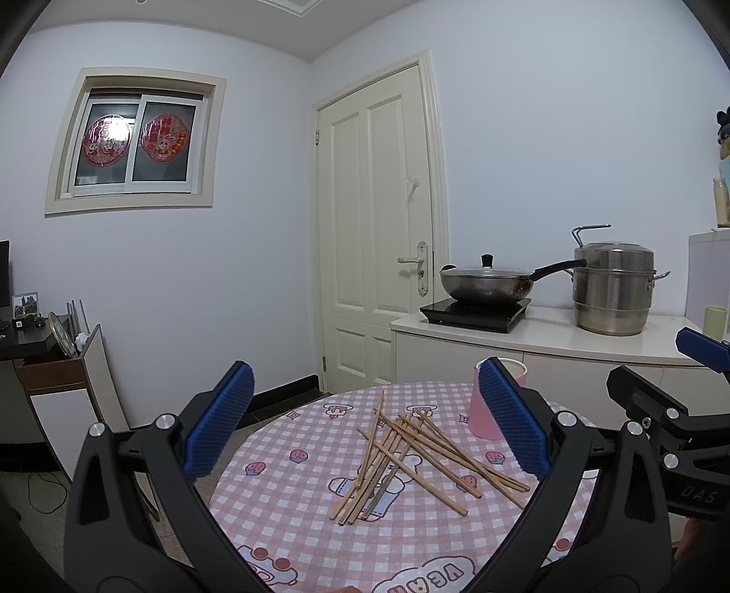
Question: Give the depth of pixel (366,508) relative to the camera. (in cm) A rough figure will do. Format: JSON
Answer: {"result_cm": 24}

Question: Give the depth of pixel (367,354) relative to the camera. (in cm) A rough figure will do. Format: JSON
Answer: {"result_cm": 159}

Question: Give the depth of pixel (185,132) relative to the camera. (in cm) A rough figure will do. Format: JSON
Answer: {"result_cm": 124}

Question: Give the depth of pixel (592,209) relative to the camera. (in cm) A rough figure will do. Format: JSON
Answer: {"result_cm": 77}

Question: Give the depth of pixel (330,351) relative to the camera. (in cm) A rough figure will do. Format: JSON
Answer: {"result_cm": 181}

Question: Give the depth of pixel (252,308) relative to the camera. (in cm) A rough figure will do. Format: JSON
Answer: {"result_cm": 157}

